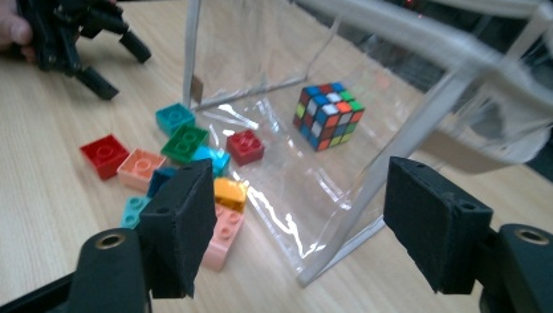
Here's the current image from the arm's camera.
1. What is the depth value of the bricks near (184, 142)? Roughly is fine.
Approx. 0.30 metres.
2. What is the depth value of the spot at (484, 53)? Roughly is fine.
Approx. 0.11 metres.
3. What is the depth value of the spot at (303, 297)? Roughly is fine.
Approx. 0.24 metres.
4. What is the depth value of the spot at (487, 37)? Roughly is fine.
Approx. 0.22 metres.
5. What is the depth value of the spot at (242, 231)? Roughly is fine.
Approx. 0.27 metres.
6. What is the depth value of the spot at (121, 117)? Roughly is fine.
Approx. 0.33 metres.
